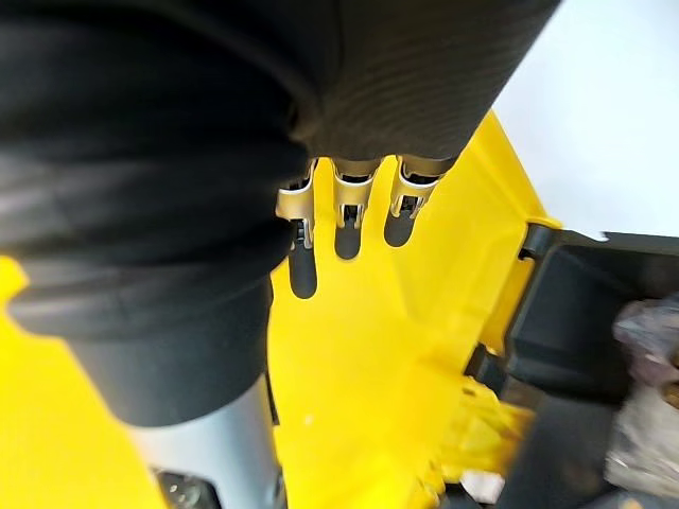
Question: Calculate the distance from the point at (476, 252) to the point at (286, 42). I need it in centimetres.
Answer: About 25.2 centimetres.

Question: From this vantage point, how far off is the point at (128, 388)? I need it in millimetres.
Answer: About 56 millimetres.

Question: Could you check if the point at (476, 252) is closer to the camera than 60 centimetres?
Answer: Yes.

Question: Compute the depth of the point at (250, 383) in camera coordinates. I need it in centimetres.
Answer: About 6.6 centimetres.

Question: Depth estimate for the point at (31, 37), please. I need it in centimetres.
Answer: About 3.4 centimetres.

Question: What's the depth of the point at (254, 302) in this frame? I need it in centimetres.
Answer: About 6.1 centimetres.

